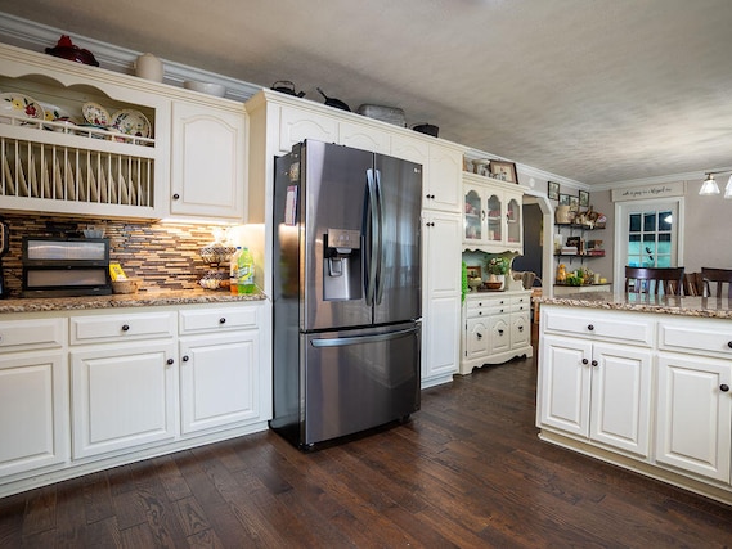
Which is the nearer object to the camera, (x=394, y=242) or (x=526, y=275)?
(x=394, y=242)

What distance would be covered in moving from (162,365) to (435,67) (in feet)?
8.50

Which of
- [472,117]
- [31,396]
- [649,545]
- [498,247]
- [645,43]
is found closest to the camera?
[649,545]

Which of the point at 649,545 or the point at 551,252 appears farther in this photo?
the point at 551,252

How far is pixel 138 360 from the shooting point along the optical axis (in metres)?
2.23

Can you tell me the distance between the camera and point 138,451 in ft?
7.49

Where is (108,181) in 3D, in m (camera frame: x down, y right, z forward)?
(-0.56, -1.54, 2.48)

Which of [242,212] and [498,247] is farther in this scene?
[498,247]

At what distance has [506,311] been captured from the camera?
4.38 metres

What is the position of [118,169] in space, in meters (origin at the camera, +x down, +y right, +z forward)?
(-0.63, -1.47, 2.46)

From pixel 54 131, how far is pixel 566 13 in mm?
2885

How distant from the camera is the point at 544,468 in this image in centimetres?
218

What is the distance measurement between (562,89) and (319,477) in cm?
324

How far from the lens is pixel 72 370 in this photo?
207 centimetres

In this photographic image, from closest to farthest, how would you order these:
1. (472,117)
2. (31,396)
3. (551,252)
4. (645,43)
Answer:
(31,396), (645,43), (472,117), (551,252)

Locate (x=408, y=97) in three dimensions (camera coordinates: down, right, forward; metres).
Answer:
(-1.46, 0.35, 3.31)

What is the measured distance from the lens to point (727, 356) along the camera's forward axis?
1774 mm

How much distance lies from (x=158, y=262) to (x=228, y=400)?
1066 mm

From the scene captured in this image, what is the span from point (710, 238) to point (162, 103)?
268 inches

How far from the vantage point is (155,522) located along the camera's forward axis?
1.76m

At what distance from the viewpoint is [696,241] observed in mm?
5632

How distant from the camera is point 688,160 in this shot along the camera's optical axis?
5039 mm

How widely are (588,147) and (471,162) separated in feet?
4.48
